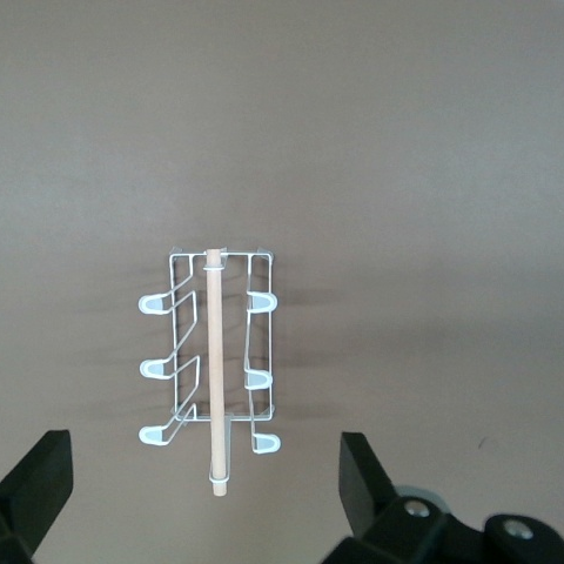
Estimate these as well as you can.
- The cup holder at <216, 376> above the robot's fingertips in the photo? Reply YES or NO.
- YES.
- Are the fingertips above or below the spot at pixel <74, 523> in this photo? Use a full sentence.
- In the photo, the fingertips are above the spot at pixel <74, 523>.
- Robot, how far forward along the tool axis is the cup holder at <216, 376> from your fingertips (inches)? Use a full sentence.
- Only counting the approach direction, the cup holder at <216, 376> is forward of the fingertip plane by 11 inches.
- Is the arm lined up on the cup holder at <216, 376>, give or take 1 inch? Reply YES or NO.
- NO
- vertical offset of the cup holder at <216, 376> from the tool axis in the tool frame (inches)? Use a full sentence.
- In the end effector's frame, the vertical correction needed to align with the cup holder at <216, 376> is 2 inches down.
